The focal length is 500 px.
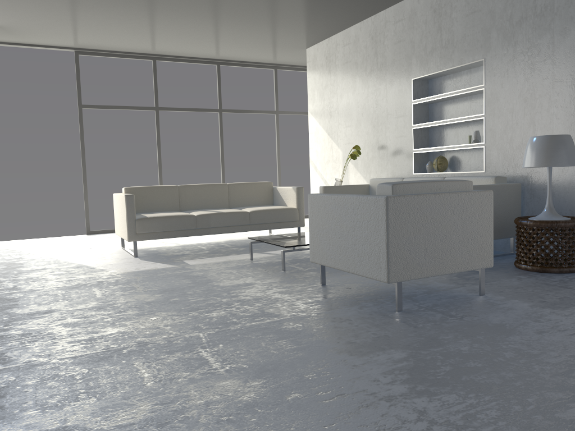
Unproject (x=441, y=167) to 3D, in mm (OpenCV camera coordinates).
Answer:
(1541, -480, 4979)

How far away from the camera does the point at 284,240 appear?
4046 mm

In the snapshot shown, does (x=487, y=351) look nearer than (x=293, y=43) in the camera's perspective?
Yes

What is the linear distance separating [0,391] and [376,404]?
50.4 inches

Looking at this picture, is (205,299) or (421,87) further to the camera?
(421,87)

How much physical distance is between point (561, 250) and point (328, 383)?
2.36 metres

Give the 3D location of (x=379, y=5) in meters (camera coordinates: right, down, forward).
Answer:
(0.99, -2.25, 5.34)

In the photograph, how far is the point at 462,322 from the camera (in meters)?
2.32

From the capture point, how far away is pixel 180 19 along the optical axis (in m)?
5.58

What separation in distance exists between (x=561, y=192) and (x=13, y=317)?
3.78 m

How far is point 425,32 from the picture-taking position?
4.94m

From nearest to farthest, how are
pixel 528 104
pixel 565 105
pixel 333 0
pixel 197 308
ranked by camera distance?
pixel 197 308 < pixel 565 105 < pixel 528 104 < pixel 333 0

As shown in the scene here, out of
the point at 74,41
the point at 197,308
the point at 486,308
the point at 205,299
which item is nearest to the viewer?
the point at 486,308

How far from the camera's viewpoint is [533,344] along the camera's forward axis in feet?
6.58

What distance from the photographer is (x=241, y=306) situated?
9.05ft

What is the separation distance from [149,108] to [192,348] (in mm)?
5665

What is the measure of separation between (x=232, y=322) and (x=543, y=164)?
235cm

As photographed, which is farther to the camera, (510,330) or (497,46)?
(497,46)

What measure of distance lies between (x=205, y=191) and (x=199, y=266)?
1.65m

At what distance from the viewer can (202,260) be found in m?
4.35

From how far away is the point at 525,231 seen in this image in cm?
345

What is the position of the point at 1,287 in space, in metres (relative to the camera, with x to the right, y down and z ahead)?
(-2.00, 0.50, 3.48)

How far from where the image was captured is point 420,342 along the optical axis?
2070mm
